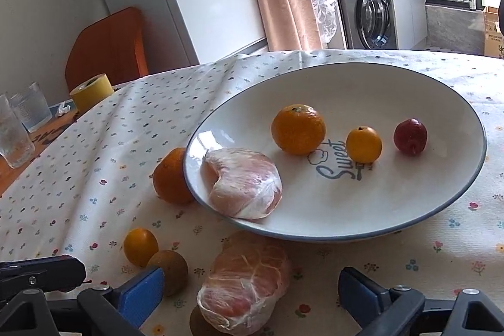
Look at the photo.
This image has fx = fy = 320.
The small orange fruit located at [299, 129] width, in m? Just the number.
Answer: 0.039
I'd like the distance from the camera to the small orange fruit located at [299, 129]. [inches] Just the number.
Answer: 8.9
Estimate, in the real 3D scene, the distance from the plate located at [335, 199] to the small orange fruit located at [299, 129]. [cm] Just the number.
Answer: 5.9
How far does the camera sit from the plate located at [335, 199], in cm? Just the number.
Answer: 19.8
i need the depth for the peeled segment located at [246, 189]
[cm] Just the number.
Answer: 16.3
